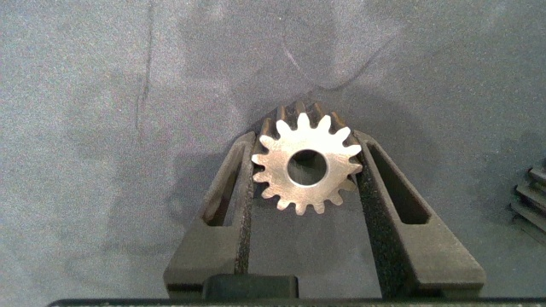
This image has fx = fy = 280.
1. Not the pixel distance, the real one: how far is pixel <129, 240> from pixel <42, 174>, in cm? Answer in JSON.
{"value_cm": 5.1}
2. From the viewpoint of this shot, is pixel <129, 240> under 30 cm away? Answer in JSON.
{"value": true}
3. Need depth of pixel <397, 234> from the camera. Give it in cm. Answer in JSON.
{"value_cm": 7.2}
